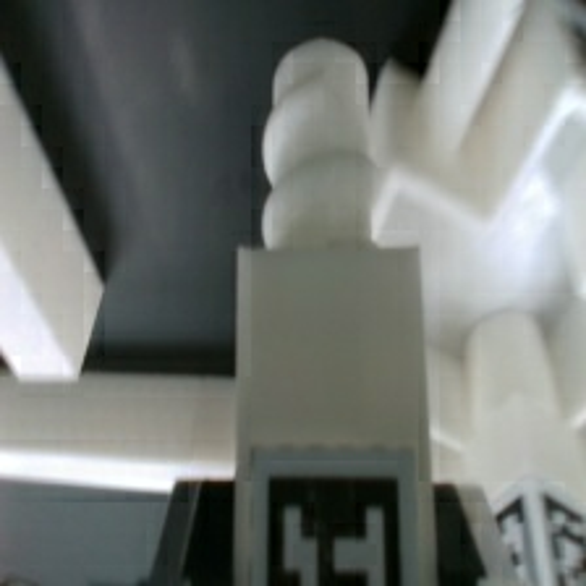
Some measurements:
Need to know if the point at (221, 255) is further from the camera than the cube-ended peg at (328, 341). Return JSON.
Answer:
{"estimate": true}
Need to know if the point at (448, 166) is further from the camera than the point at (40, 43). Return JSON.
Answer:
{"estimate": false}
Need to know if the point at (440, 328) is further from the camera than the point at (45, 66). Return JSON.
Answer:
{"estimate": true}
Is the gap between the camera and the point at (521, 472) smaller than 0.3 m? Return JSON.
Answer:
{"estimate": true}
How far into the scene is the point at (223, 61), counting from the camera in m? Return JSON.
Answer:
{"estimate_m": 0.142}
